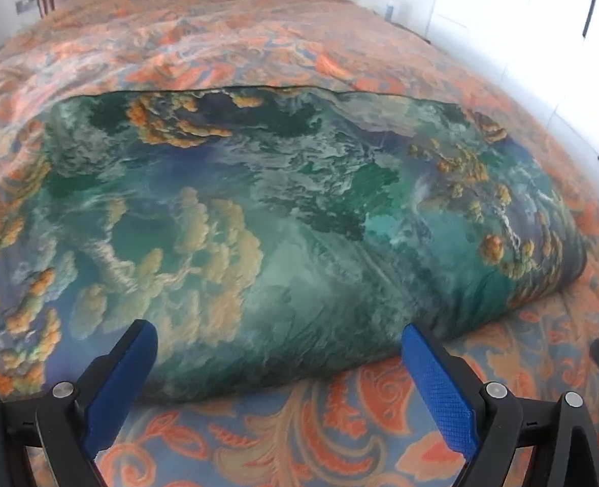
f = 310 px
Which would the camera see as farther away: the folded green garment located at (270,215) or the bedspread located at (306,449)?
The folded green garment.
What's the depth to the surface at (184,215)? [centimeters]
Around 17.1 centimeters.
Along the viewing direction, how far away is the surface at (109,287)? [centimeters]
Around 13.9 centimeters.
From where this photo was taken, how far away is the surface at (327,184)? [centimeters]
Around 20.2 centimeters.
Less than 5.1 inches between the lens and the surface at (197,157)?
No.
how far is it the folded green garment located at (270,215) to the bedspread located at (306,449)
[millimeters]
Around 132 millimeters.
